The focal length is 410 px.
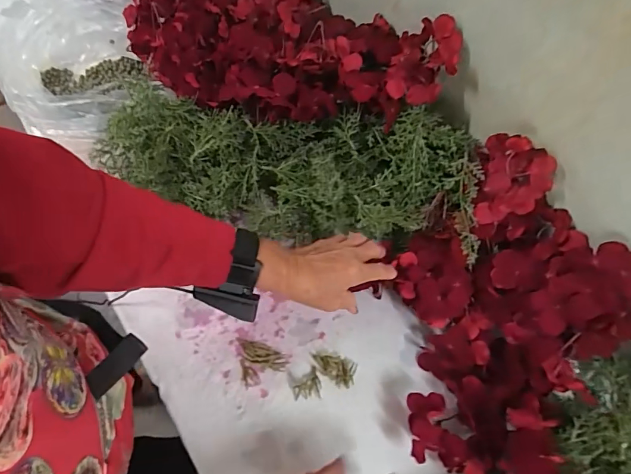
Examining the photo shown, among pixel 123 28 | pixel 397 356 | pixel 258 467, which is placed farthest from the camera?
pixel 123 28

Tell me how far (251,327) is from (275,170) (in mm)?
214

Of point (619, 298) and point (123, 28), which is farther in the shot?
point (123, 28)

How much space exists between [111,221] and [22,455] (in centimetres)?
17.6

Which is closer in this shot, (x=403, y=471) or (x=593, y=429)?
(x=593, y=429)

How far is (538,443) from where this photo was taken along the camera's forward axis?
0.435 meters

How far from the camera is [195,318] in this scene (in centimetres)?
55.8

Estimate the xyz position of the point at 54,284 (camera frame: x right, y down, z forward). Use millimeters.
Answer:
(-237, 43, 357)

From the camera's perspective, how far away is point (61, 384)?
31.7cm

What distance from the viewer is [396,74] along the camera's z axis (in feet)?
1.819

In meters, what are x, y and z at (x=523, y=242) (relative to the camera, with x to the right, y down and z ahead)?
(0.255, 0.006, 0.530)

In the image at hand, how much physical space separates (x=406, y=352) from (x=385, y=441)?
11.5 cm

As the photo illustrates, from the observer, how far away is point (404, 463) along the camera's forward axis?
0.509 meters

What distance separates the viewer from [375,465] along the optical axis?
508 mm

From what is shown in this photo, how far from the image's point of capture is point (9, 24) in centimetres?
69.0

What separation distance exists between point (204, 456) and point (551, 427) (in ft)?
1.317

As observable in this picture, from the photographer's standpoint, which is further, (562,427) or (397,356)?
(397,356)

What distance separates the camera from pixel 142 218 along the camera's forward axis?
1.150 feet

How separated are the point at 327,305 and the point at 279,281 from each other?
0.065 metres

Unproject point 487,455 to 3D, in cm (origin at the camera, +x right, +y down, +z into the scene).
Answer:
(20.0, 25.5, 49.7)

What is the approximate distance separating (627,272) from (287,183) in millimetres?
379

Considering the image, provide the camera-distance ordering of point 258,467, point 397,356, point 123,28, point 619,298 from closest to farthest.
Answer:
1. point 619,298
2. point 258,467
3. point 397,356
4. point 123,28

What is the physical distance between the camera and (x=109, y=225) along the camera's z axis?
1.103ft
